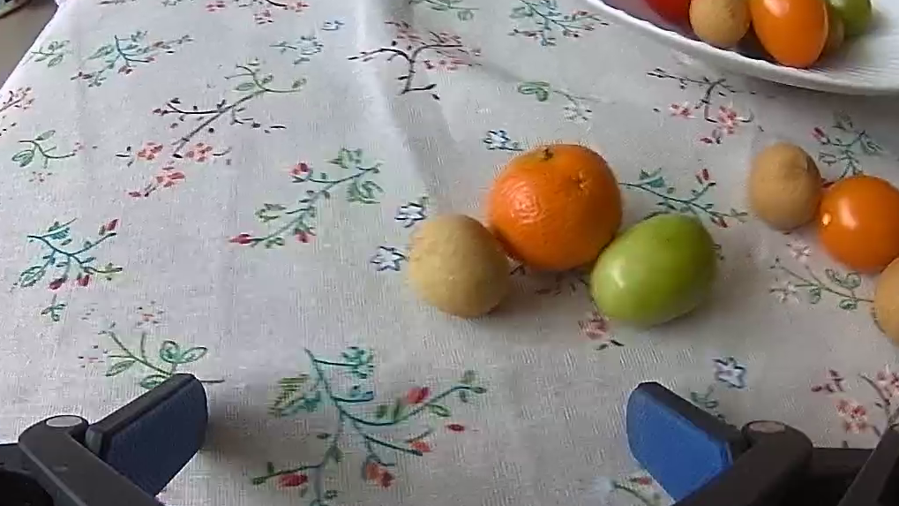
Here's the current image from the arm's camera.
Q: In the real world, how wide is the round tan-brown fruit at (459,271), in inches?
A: 1.0 in.
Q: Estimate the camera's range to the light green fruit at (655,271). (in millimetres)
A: 157 mm.
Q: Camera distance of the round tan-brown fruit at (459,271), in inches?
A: 6.4 in.
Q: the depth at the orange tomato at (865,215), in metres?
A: 0.167 m.
